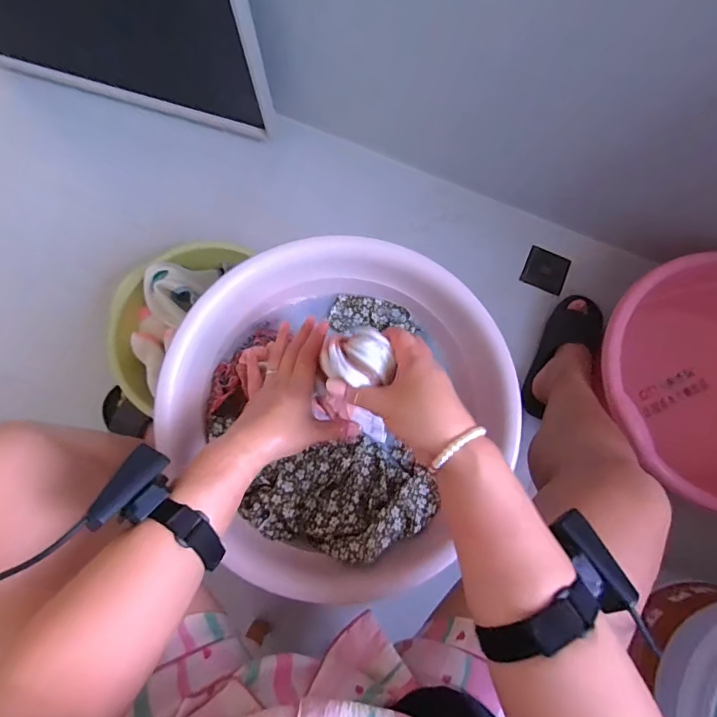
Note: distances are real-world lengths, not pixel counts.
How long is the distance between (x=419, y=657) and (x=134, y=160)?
152.9cm

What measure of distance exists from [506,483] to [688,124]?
832 millimetres

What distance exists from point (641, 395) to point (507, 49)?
0.787 m

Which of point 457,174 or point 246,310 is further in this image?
point 457,174

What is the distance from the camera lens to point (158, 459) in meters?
0.365

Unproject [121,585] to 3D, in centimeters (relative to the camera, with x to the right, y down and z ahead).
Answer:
(-17.0, 16.3, 31.0)

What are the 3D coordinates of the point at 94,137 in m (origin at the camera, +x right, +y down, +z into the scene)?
(-0.782, -0.657, 1.285)

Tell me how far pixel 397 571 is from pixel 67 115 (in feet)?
4.786

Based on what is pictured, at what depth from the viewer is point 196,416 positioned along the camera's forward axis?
51.8 cm

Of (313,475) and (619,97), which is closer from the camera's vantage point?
(313,475)

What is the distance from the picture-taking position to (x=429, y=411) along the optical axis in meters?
0.340

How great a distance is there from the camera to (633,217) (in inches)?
34.36

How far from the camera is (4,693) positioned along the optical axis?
0.255m

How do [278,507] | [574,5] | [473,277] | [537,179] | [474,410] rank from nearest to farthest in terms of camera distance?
[278,507], [474,410], [574,5], [537,179], [473,277]

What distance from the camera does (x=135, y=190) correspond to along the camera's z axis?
4.614 feet

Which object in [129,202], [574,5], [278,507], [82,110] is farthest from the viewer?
[129,202]

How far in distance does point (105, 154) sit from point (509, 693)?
5.229 ft

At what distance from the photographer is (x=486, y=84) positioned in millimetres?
946

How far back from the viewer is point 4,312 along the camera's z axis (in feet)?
4.177

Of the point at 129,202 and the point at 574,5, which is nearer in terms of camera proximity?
the point at 574,5

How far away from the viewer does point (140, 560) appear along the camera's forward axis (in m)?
0.323

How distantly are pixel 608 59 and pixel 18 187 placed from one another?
4.935 feet

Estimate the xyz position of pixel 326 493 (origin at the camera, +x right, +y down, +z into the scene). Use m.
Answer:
(-0.037, 0.156, 0.500)
